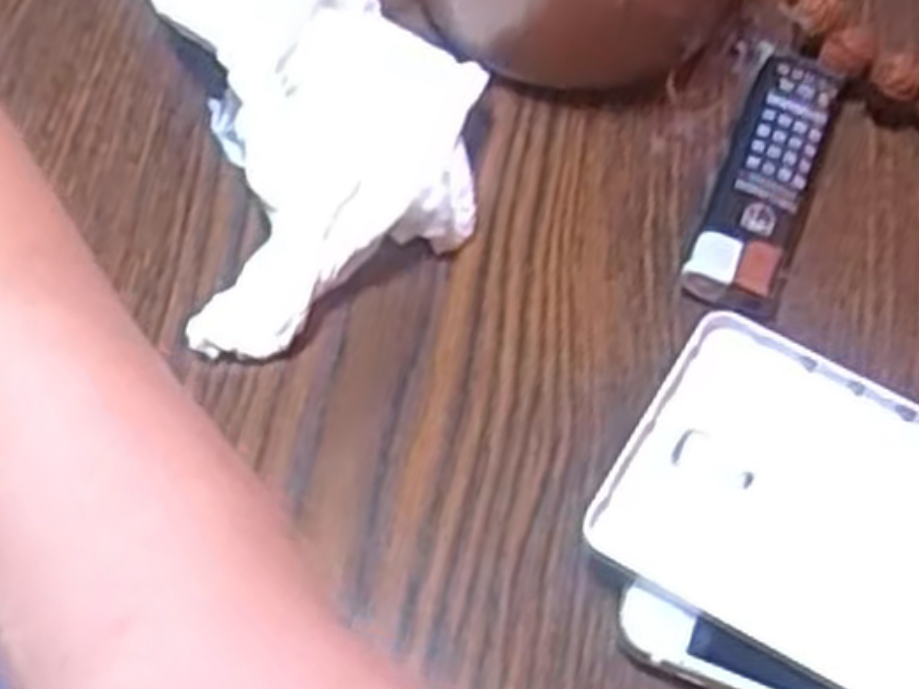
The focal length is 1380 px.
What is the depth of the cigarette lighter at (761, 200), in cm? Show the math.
Endpoints: (807, 57), (718, 307)
Physical size ≈ 6.8 cm
Size in pixels = √((807 - 718)² + (307 - 57)²) = 265 px
Distance = focal length · physical size / size in pixels = 1380 · 6.8 / 265 = 35.4 cm
